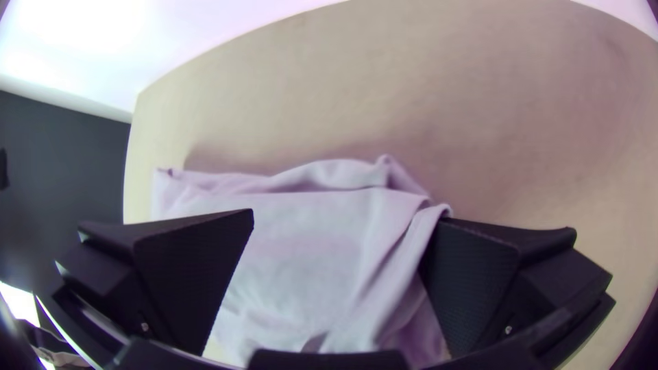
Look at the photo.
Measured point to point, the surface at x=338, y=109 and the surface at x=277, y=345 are 18 cm apart.
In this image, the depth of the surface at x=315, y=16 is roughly 19 cm.
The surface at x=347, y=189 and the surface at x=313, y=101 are 8 cm apart.
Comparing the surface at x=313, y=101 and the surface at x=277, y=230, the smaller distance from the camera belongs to the surface at x=277, y=230.
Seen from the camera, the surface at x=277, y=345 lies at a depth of 13 cm.
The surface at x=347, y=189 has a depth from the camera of 12 cm.
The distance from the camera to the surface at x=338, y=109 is 17 cm.
